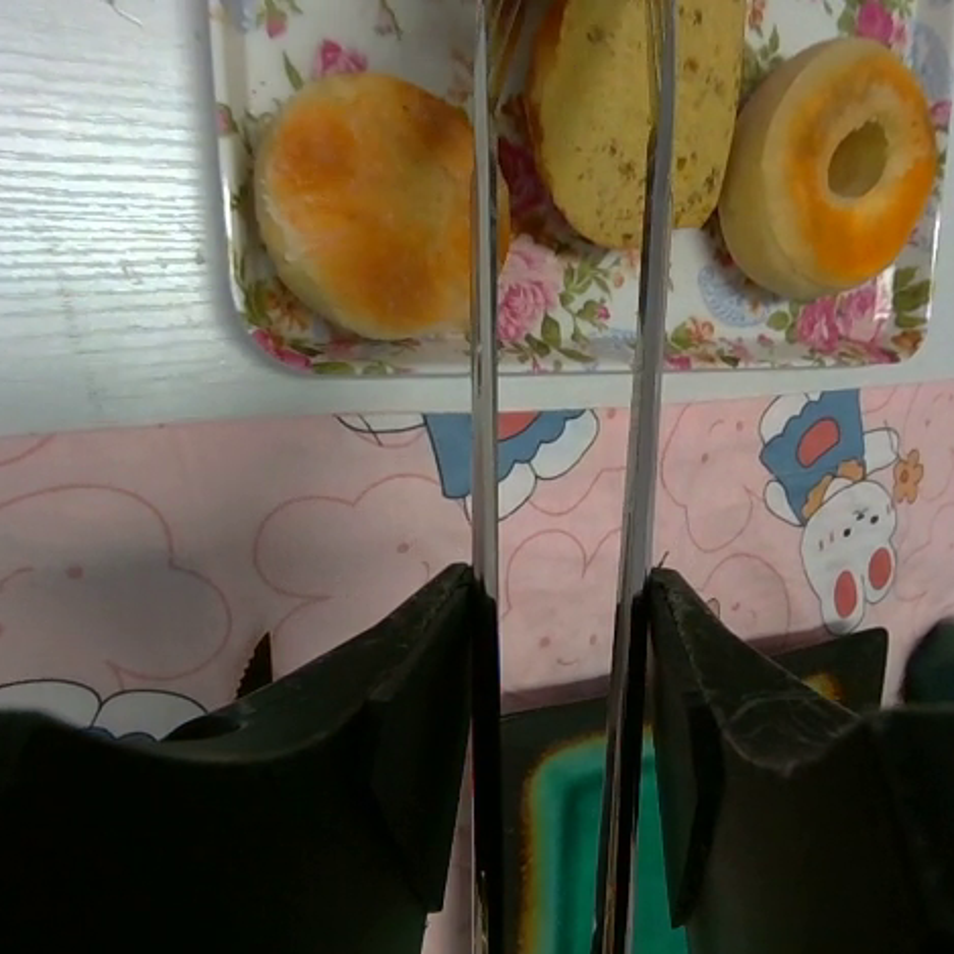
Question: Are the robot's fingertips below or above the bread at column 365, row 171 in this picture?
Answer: below

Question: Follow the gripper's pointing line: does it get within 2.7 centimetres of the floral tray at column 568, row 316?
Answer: no

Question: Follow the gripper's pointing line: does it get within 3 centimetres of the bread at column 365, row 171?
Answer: no

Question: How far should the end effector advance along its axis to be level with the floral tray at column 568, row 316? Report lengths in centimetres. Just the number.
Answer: 14

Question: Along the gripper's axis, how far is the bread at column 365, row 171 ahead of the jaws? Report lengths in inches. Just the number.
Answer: 4

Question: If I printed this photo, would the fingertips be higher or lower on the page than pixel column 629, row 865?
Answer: higher

